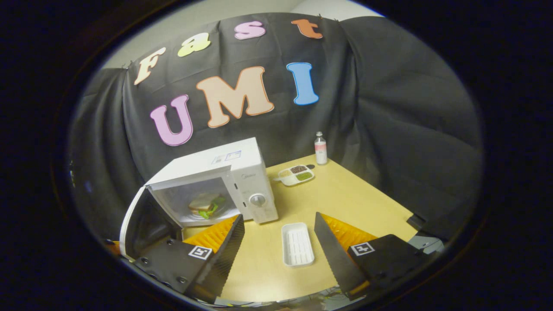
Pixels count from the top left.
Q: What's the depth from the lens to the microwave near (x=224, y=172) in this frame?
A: 357 mm
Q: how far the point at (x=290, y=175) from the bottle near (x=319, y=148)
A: 215 mm
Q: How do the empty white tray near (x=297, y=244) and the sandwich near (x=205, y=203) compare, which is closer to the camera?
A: the empty white tray
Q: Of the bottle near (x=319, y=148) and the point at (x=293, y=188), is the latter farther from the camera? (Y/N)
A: N
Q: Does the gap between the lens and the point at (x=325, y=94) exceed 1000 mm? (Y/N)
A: N
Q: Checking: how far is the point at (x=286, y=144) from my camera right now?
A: 804 mm
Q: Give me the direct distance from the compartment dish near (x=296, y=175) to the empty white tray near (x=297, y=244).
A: 403 mm
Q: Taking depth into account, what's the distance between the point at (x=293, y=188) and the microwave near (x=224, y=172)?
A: 335 mm
